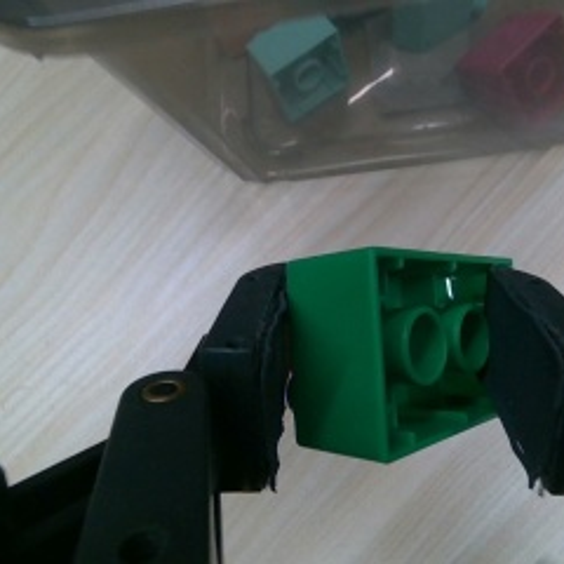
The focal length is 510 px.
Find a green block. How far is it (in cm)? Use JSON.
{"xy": [388, 323], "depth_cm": 9.0}
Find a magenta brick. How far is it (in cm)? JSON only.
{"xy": [520, 71], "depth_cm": 14.6}
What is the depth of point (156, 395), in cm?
7.1
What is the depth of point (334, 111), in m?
0.162
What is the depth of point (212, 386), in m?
0.075
